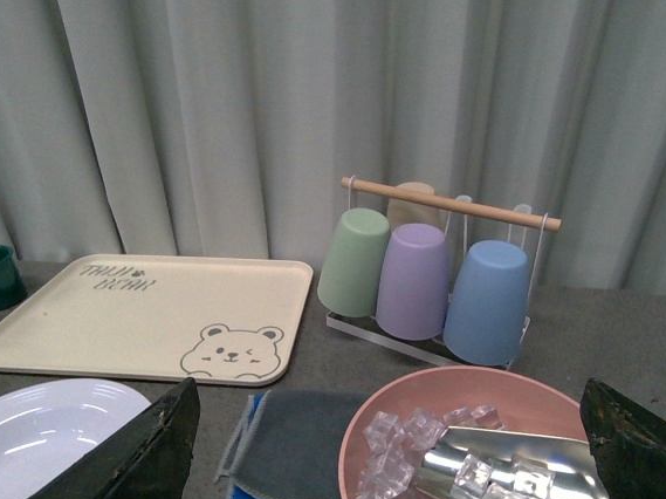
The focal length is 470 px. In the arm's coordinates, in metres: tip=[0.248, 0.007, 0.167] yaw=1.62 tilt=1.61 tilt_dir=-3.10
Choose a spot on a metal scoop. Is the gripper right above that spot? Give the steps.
Metal scoop: at (519, 462)
Spot straight below the gripper: below the picture
Offset right in the picture ≈ 0.107 m
Offset up in the picture ≈ 0.146 m
Picture right, in the arm's axes = (cos(yaw), sin(yaw)) = (cos(1.62), sin(1.62)) = (-0.049, 0.999)
Picture up, in the arm's axes = (-sin(yaw), cos(yaw)) = (-0.999, -0.049)
Move = offset right * picture right + offset up * picture up = 0.107 * (-0.049, 0.999) + 0.146 * (-0.999, -0.049) = (-0.151, 0.100) m
Goal = tip + move = (0.248, 0.007) + (-0.151, 0.100) = (0.097, 0.107) m
Distance to move = sqrt((-0.151)^2 + 0.100^2) = 0.181 m
Lined up (within 0.02 m)? 0.181 >= 0.02, so no
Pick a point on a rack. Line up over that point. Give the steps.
Rack: at (454, 204)
Spot straight below the gripper: below the picture
Offset right in the picture ≈ 0.114 m
Offset up in the picture ≈ 0.418 m
Picture right, in the arm's axes = (cos(yaw), sin(yaw)) = (cos(1.62), sin(1.62)) = (-0.049, 0.999)
Picture up, in the arm's axes = (-sin(yaw), cos(yaw)) = (-0.999, -0.049)
Move = offset right * picture right + offset up * picture up = 0.114 * (-0.049, 0.999) + 0.418 * (-0.999, -0.049) = (-0.423, 0.093) m
Goal = tip + move = (0.248, 0.007) + (-0.423, 0.093) = (-0.175, 0.100) m
Distance to move = sqrt((-0.423)^2 + 0.093^2) = 0.433 m
Lined up before moving (within 0.02 m)? 0.433 >= 0.02, so no
